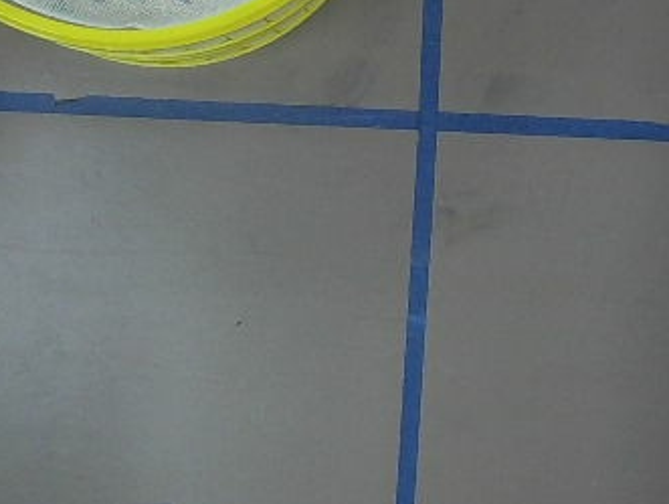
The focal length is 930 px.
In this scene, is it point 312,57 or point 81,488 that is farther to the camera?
point 81,488

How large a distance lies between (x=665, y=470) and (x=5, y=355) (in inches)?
13.92

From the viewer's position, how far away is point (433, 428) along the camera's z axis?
19.75 inches

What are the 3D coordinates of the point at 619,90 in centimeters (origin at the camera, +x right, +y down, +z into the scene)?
(14.7, -8.3, 46.9)

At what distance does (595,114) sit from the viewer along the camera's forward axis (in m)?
0.472

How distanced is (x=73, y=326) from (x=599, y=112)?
0.294 meters

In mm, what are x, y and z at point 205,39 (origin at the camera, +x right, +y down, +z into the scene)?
(-50, -82, 358)

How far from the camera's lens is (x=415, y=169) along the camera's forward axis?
479 mm

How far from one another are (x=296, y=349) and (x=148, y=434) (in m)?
0.089

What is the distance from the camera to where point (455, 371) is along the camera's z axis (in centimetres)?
49.6

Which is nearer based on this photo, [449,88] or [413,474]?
[449,88]

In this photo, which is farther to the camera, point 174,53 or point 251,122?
point 251,122

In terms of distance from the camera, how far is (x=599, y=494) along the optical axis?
505 mm

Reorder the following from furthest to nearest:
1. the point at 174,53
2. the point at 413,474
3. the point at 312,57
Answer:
the point at 413,474 > the point at 312,57 > the point at 174,53

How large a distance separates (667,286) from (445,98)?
0.505 feet

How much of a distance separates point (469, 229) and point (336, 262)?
0.071 metres

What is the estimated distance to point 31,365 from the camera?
50.2cm

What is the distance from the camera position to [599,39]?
46.5 centimetres

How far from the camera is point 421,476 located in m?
0.506

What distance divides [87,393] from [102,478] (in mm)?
46

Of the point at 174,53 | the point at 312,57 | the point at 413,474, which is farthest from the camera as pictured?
the point at 413,474

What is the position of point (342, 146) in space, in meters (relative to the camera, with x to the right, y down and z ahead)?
(0.004, -0.054, 0.478)

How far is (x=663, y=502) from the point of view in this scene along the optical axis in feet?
1.658
